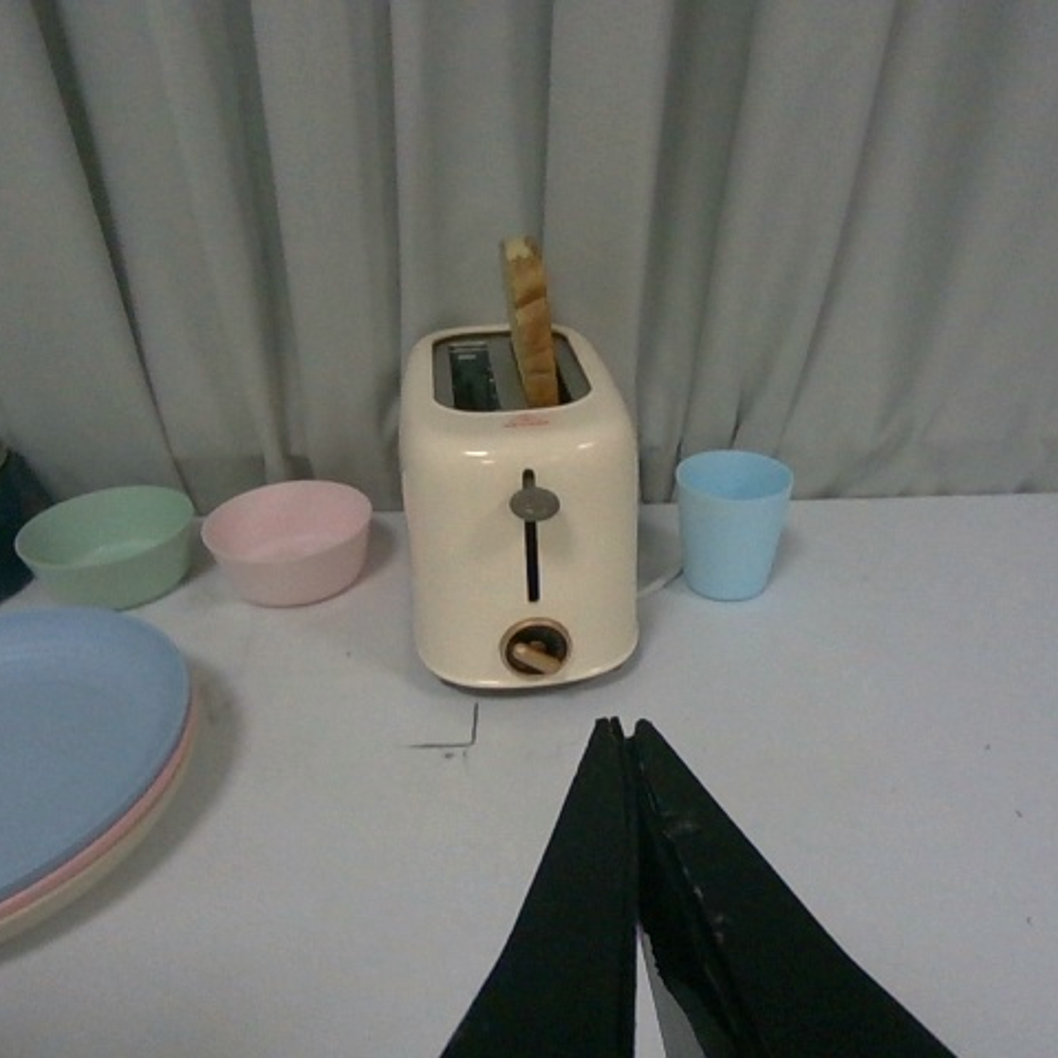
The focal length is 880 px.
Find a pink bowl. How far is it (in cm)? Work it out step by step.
Location: (303, 534)
Edge pixels: (206, 543), (366, 543)
Size in pixels = 366 − 206 = 160 px
Physical size ≈ 11.3 cm
Depth = focal length × physical size ÷ size in pixels = 880 × 11.3 ÷ 160 = 62.1 cm
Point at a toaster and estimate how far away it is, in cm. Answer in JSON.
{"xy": [519, 490], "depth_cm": 44.5}
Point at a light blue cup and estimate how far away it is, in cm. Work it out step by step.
Location: (715, 490)
Edge pixels: (735, 450), (735, 598)
Size in pixels = 598 − 450 = 148 px
Physical size ≈ 10.5 cm
Depth = focal length × physical size ÷ size in pixels = 880 × 10.5 ÷ 148 = 62.4 cm
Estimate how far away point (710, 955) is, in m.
0.067
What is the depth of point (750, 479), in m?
0.612
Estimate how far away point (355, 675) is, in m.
0.537
